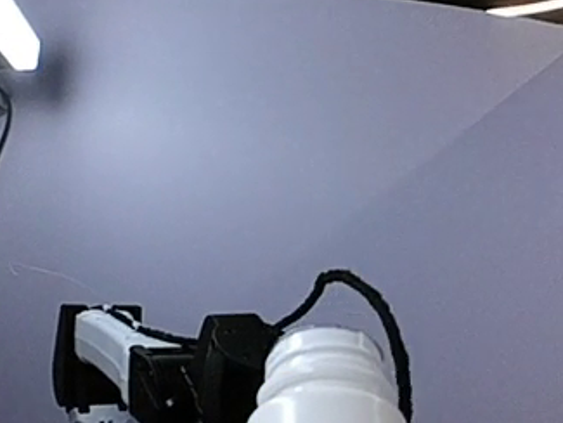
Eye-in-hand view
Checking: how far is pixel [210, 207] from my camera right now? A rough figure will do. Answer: roughly 0.83 meters
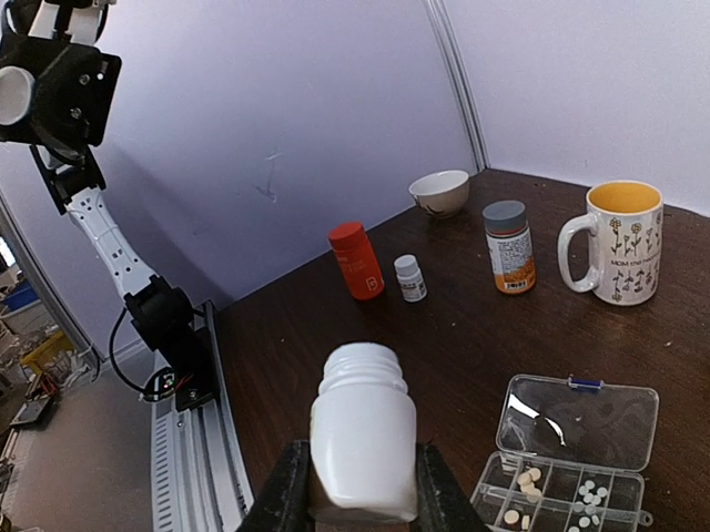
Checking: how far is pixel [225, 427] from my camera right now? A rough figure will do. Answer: roughly 0.41 meters
